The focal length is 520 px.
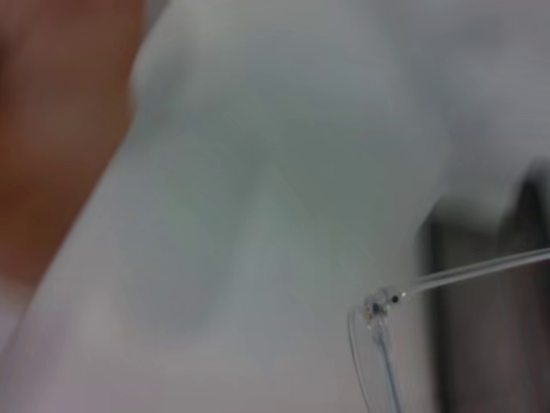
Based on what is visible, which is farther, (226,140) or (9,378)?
(226,140)

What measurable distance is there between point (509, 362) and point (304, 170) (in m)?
0.202

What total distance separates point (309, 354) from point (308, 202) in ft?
0.392

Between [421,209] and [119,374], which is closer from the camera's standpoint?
[119,374]

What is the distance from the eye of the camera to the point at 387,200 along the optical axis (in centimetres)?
43.2

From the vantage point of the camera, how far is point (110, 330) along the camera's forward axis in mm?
319

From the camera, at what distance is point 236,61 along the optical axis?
1.514ft

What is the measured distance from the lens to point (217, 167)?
1.316 feet

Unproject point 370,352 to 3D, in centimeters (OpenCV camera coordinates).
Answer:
(6.0, 9.7, 35.1)

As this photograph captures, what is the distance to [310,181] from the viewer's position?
0.419 meters

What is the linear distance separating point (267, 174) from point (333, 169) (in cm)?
5.9

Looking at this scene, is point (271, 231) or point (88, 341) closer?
point (88, 341)

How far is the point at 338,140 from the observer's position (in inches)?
17.70

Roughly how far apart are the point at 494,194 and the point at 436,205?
0.066 metres

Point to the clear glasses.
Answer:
[378,303]

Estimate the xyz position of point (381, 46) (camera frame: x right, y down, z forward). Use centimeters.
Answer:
(10.3, -16.4, 53.1)

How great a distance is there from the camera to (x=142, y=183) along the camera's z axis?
37.6 centimetres

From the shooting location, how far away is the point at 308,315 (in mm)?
359
